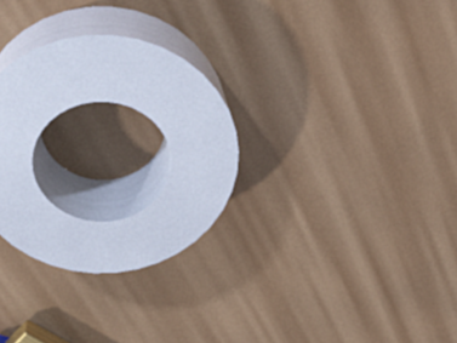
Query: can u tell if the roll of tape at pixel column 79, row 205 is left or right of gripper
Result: Hmm, left.
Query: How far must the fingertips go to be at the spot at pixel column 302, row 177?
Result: Roughly 4.1 in.
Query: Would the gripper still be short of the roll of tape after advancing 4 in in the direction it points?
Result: no
